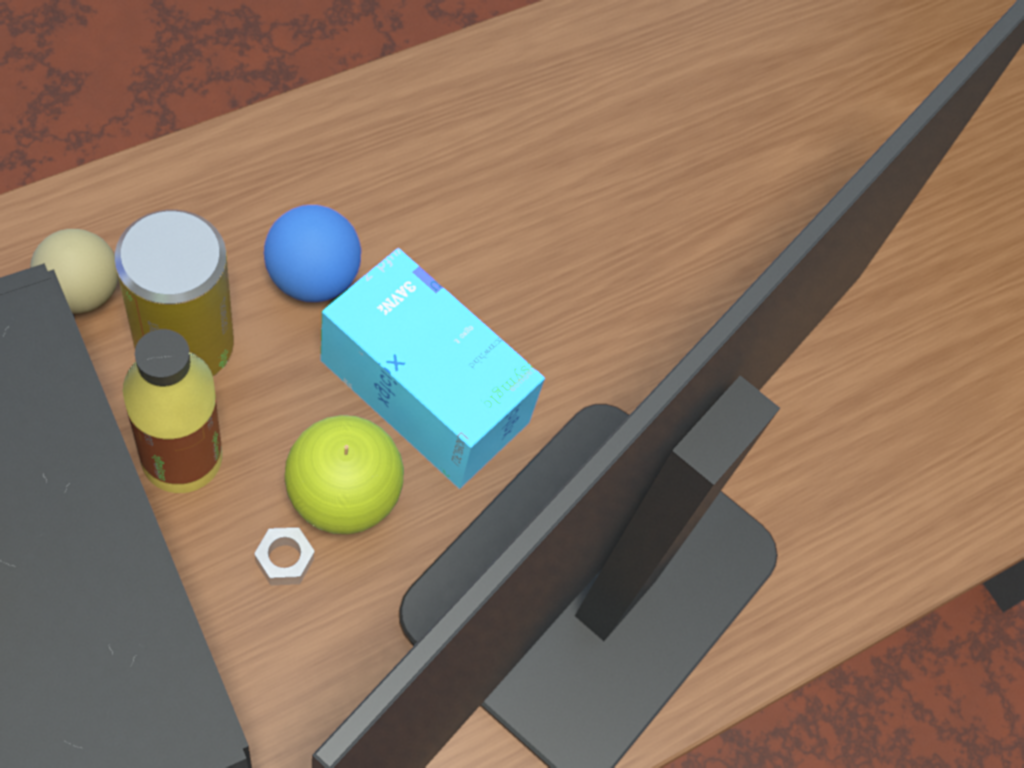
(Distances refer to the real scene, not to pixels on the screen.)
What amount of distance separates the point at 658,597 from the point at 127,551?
351 millimetres

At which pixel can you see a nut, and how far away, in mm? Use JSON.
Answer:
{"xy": [284, 539], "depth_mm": 906}

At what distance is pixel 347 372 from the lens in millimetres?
954

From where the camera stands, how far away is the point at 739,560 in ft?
3.094

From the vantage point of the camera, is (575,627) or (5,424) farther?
(575,627)

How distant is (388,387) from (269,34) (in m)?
1.064

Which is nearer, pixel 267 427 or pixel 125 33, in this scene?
pixel 267 427

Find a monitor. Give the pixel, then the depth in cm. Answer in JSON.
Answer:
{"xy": [639, 508], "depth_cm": 73.8}

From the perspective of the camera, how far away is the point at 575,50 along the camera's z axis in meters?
1.124

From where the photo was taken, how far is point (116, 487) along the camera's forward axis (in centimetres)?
75.4

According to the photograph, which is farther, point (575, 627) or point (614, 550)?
point (575, 627)

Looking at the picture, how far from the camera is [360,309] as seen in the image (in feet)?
3.008

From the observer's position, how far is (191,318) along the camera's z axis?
2.862 feet

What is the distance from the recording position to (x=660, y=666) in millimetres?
904

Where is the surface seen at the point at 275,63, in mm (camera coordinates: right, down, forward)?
(-304, -412, 1831)

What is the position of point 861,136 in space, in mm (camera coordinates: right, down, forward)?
(276, -196, 1125)

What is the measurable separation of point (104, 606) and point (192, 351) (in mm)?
228

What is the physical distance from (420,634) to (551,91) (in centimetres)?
44.7

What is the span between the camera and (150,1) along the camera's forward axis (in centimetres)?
184.8
